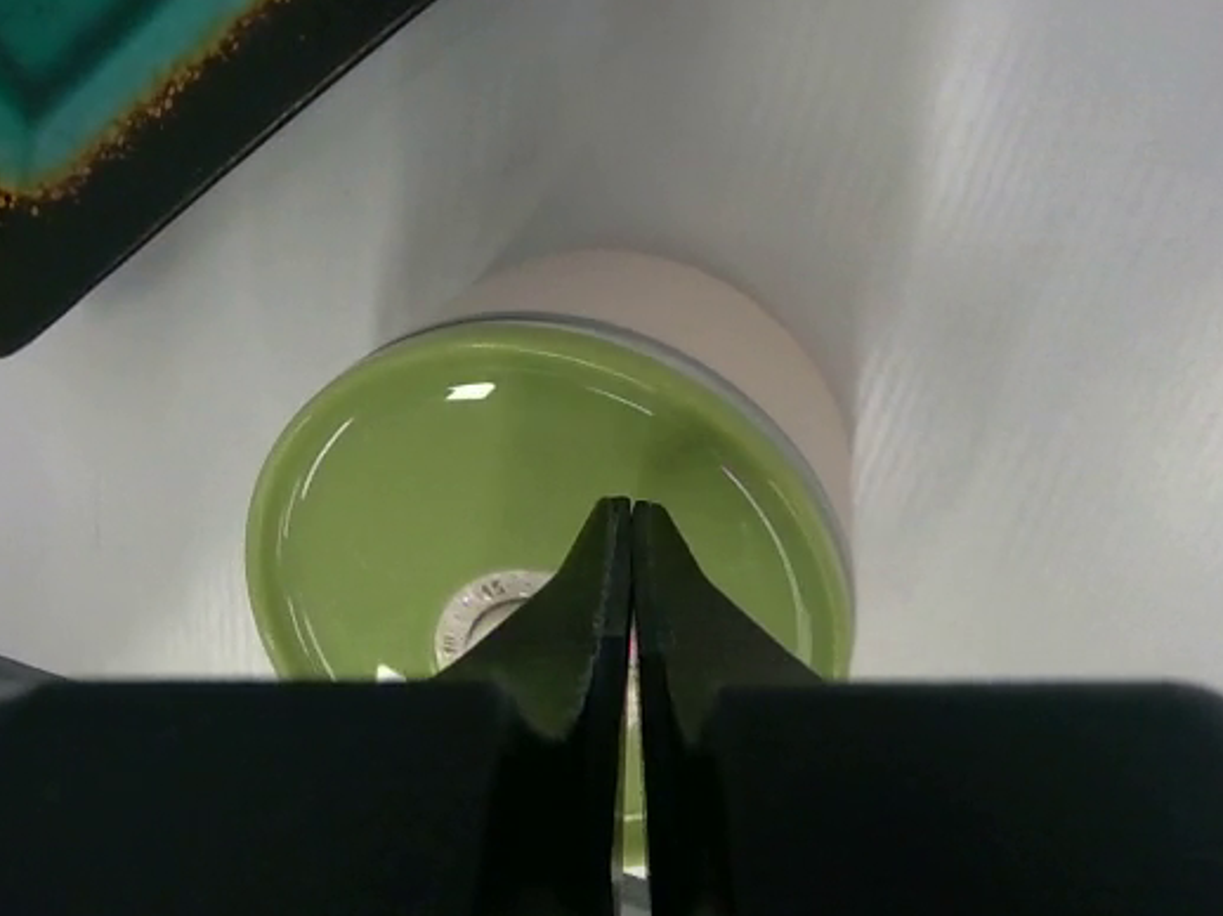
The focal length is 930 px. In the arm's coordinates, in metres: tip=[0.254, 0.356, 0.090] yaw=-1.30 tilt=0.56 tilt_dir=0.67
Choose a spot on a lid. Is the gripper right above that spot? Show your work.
Lid: pixel (468, 489)
Going straight down, the gripper lands at: (712, 375)
Offset right in the image ≈ -0.031 m
Offset up in the image ≈ 0.000 m
Image right, in the arm's axes = (cos(yaw), sin(yaw)) = (cos(-1.30), sin(-1.30)) = (0.267, -0.964)
Image up, in the arm's axes = (-sin(yaw), cos(yaw)) = (0.964, 0.267)
Move = offset right × image right + offset up × image up = -0.031 × (0.267, -0.964) + 0.000 × (0.964, 0.267) = (-0.008, 0.030) m
New position = tip + move = (0.254, 0.356) + (-0.008, 0.030) = (0.246, 0.386) m
Distance to move = √((-0.008)² + 0.030²) = 0.031 m
Lined up (within 0.02 m)? 0.031 ≥ 0.02, so no
